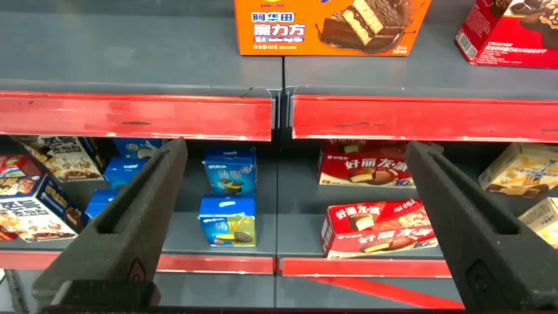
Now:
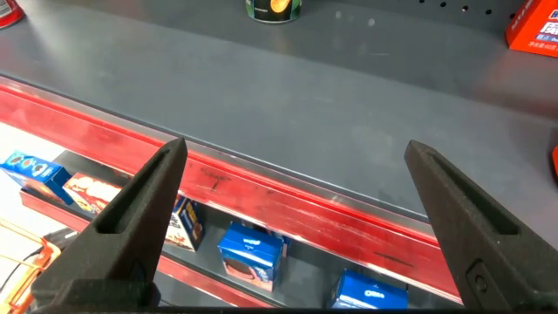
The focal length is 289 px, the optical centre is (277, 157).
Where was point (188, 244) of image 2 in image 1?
[69, 231]
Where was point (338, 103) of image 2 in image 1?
[93, 39]
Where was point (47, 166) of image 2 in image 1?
out of view
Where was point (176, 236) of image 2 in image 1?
[50, 225]
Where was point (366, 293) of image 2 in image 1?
[220, 205]
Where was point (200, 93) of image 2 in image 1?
out of view
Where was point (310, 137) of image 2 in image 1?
[64, 62]
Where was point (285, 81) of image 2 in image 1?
[50, 34]
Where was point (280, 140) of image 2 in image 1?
[38, 69]
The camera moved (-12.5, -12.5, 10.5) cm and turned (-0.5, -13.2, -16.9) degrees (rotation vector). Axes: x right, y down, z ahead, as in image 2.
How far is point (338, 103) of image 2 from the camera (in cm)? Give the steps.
Same point in image 1: (93, 39)
Lens distortion: small
Corrected for the turn = (93, 39) rotated by (0.5, 13.2, 16.9) degrees = (212, 12)
Shift in x = 212 - 338 = -126 px
Pixels from centre = 212 - 277 = -65 px
Depth = (focal length * move right - pixels from centre * move ahead) / shift = (289 * (-12.5) - (-65) * 10.5) / (-126) = (-3612.5 - (-682.5)) / (-126) = -2930 / (-126) = 23.3 cm
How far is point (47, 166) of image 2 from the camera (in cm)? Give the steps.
Same point in image 1: out of view, so can't triangulate
Depth: about 57.1 cm
